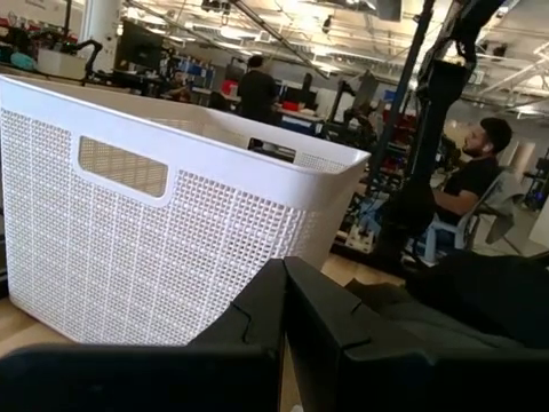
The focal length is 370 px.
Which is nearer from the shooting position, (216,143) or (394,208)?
(216,143)

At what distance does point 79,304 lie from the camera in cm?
31.3

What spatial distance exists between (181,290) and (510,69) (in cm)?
606.8

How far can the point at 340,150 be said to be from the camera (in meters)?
0.568

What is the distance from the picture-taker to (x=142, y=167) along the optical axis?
507 mm

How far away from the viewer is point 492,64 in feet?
16.856

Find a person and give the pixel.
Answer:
(471,166)

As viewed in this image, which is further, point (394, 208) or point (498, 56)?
point (498, 56)

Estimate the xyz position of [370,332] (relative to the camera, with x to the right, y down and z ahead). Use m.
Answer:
(0.016, 0.021, 0.064)

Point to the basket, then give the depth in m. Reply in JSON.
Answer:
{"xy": [141, 230], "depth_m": 0.270}

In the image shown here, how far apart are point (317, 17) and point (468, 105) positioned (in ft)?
7.923

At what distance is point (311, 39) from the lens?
532.6 centimetres

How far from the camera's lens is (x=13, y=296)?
342 millimetres

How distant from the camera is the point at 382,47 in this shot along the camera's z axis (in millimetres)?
5161

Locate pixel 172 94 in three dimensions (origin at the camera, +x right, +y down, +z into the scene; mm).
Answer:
(-1338, -1453, 4741)

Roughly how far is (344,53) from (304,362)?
567.5cm

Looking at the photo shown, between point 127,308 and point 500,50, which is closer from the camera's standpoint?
point 127,308

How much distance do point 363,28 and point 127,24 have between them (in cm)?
312.5

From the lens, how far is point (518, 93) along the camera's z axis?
5.079 meters
